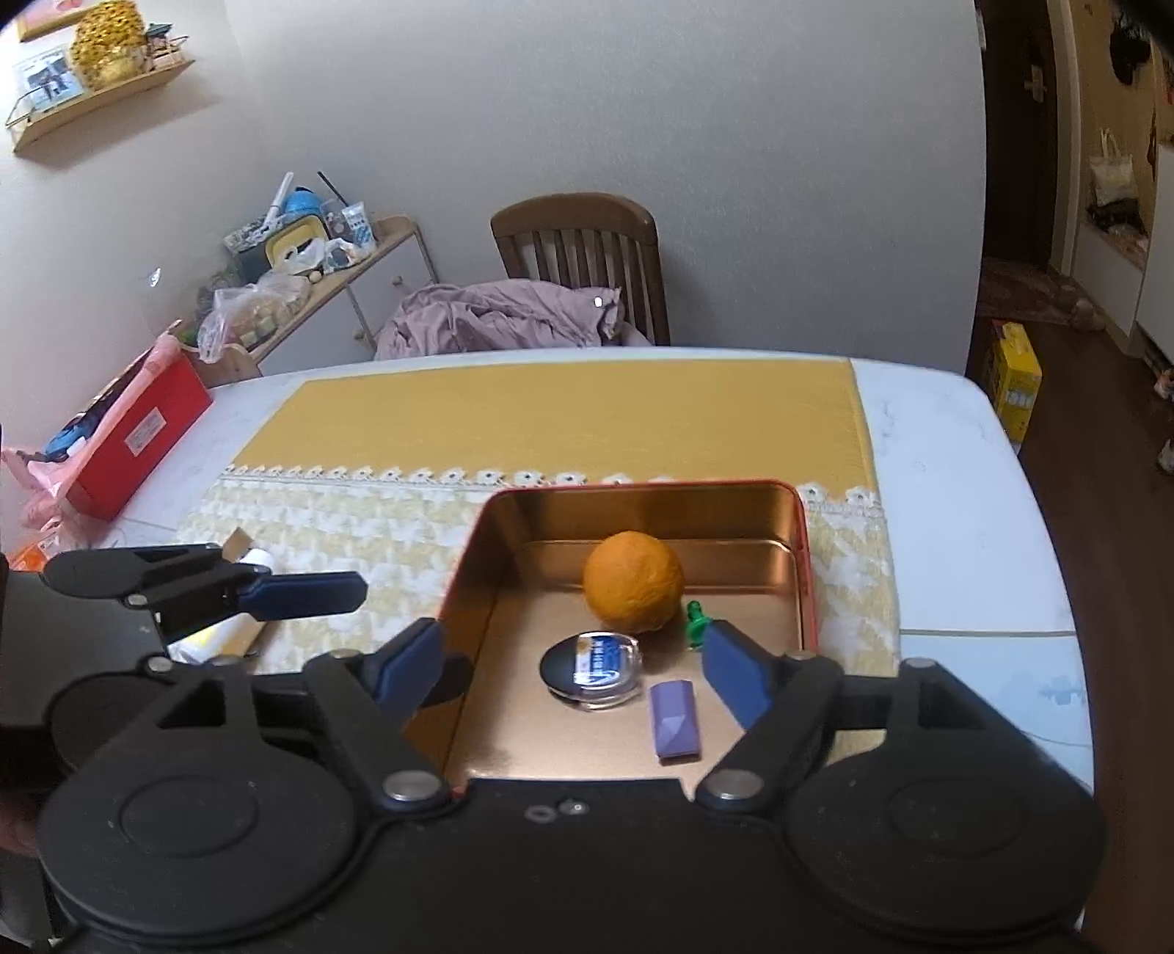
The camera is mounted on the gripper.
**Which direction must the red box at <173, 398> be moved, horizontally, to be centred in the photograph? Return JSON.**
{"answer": "right"}

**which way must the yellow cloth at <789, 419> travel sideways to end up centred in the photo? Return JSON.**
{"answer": "left"}

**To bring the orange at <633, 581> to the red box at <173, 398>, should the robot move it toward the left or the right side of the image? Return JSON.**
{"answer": "left"}

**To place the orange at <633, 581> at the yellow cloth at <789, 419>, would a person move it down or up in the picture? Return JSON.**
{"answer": "up"}

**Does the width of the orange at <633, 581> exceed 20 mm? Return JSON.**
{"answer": true}

